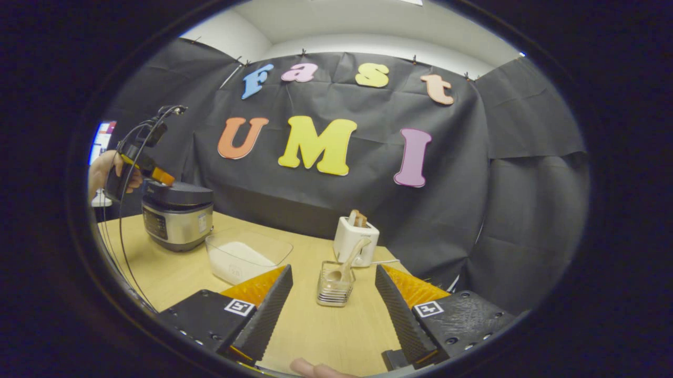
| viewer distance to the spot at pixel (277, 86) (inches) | 31.4 |
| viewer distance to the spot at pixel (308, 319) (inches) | 10.4 |
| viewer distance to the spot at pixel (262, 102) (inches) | 32.0 |
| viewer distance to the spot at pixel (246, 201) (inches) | 32.5 |
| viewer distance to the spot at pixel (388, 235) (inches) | 31.6 |
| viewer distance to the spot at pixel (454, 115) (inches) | 24.3 |
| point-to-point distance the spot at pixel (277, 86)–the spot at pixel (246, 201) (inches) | 32.5 |
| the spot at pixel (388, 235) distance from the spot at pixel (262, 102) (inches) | 44.5 |
